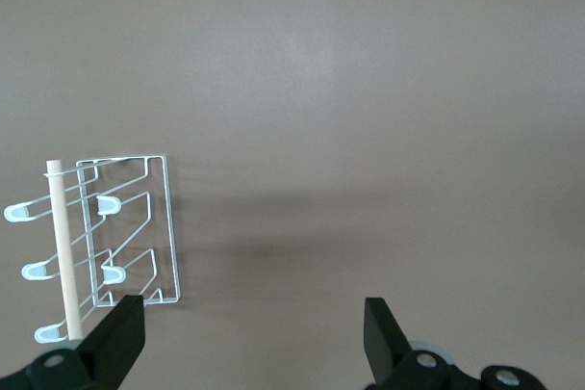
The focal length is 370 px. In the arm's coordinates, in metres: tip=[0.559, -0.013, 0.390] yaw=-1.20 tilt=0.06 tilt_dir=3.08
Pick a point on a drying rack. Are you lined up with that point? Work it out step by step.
Drying rack: at (105, 206)
Going straight down, the gripper lands at: (279, 167)
Offset right in the picture ≈ -0.188 m
Offset up in the picture ≈ -0.016 m
Picture right, in the arm's axes = (cos(yaw), sin(yaw)) = (cos(-1.20), sin(-1.20)) = (0.362, -0.932)
Picture up, in the arm's axes = (-sin(yaw), cos(yaw)) = (0.932, 0.362)
Move = offset right × picture right + offset up × picture up = -0.188 × (0.362, -0.932) + (-0.016) × (0.932, 0.362) = (-0.083, 0.169) m
New position = tip + move = (0.559, -0.013) + (-0.083, 0.169) = (0.476, 0.156) m
Distance to move = √((-0.083)² + 0.169²) = 0.188 m
Lined up (within 0.02 m)? 0.188 ≥ 0.02, so no
